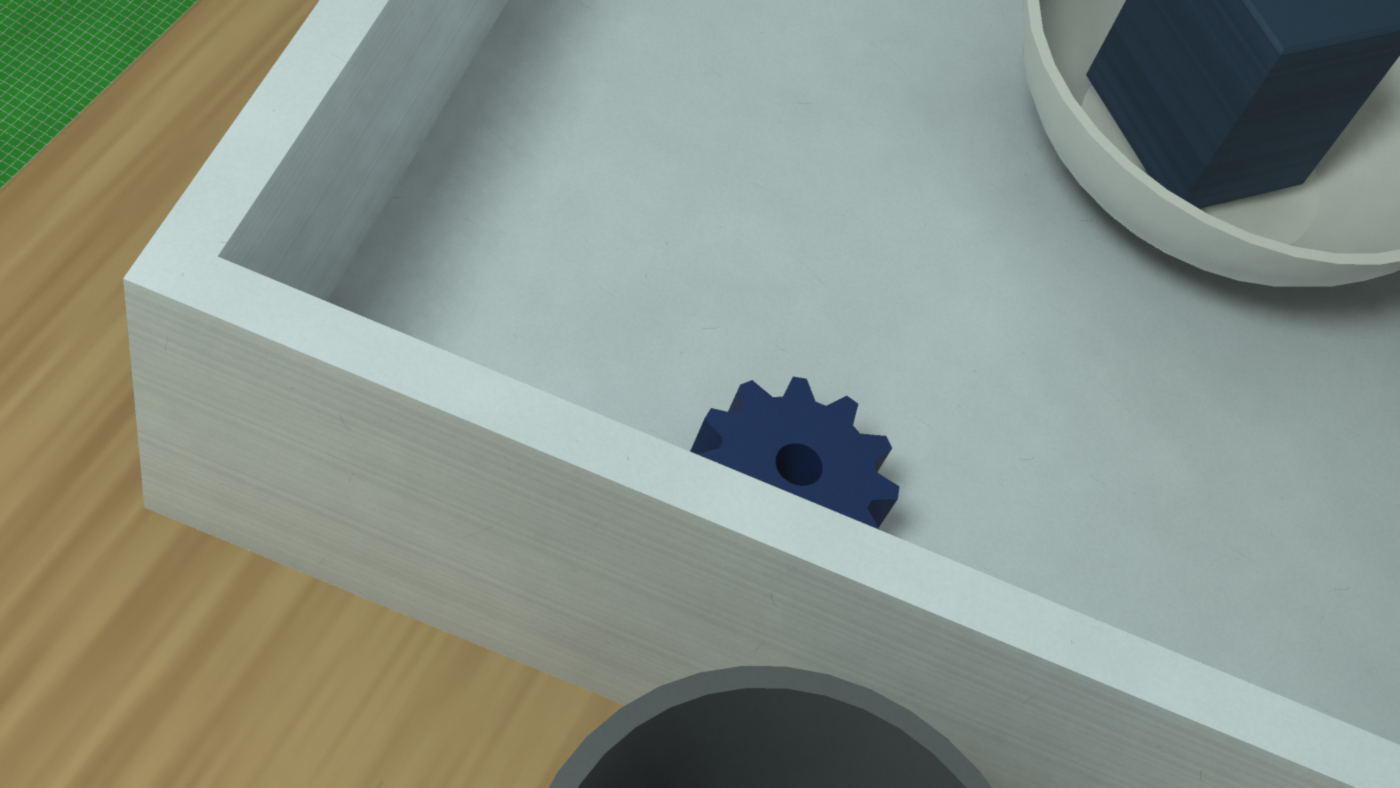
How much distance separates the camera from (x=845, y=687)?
0.215 m

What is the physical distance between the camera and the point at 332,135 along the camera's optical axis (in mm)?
308

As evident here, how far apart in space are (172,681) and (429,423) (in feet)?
0.268

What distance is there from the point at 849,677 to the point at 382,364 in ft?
0.312

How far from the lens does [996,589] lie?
27.0 cm

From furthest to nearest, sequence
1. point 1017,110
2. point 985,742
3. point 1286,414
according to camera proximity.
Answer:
point 1017,110 > point 1286,414 > point 985,742

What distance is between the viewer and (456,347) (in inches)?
14.06

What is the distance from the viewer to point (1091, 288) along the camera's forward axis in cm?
40.7

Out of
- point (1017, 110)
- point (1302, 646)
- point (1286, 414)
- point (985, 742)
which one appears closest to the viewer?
point (985, 742)

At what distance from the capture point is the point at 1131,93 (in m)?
0.423

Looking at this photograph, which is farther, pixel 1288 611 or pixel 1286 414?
pixel 1286 414

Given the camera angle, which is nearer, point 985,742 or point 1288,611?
point 985,742

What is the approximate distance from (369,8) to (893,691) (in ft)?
0.502

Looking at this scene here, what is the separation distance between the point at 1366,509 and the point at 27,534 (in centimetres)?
28.9

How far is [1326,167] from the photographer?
1.447 feet

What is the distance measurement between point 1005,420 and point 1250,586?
0.064m

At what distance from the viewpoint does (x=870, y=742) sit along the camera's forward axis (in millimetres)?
218

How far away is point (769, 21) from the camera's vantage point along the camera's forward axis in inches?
16.99

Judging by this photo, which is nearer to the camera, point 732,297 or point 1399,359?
point 732,297

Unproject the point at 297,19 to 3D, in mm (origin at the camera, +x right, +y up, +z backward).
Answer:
(-95, 89, -400)

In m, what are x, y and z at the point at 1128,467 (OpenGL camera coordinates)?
(0.097, -0.017, -0.381)

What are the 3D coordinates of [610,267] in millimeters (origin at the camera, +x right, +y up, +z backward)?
(-20, 28, -378)

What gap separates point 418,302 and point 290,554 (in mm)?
67
